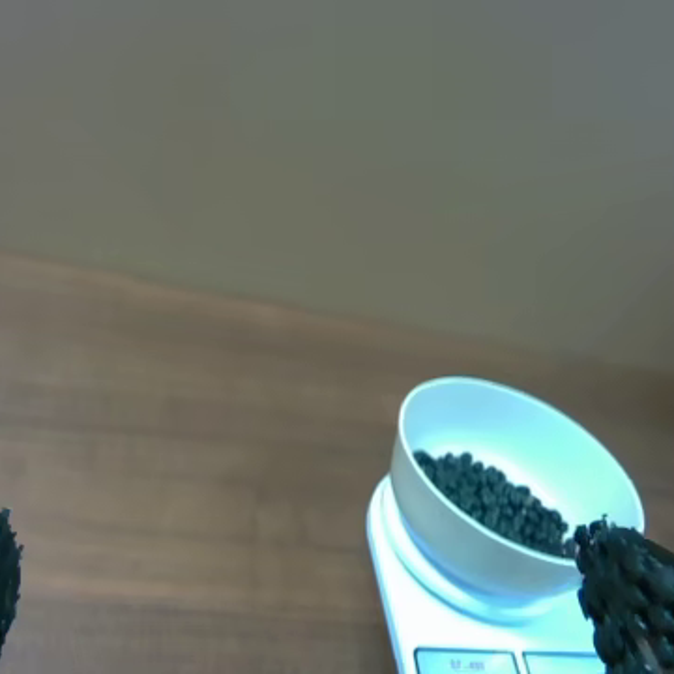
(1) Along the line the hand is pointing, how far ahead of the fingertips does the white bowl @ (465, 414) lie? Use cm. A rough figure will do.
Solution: 32cm.
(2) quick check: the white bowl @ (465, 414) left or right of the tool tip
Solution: Right.
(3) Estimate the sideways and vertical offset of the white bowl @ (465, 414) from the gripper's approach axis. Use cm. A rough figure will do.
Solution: 11cm to the right, then 19cm down.
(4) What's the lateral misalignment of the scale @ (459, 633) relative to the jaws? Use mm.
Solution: 88mm to the right.
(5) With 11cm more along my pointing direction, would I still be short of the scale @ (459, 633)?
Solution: Yes.
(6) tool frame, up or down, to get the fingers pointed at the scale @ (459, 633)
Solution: Down.
